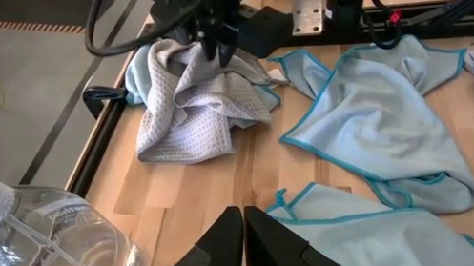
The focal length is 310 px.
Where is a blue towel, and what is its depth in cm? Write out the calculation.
Position in the image: (371, 128)
Opposite edges: (284, 142), (442, 122)
Apparent span = √((442 - 284)² + (142 - 122)²) = 159 px
True span ≈ 19.8 cm
Depth = focal length × true span / apparent span = 310 × 19.8 / 159 = 38.6 cm
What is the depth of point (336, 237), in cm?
31.4
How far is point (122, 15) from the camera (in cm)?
255.2
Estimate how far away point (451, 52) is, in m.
0.449
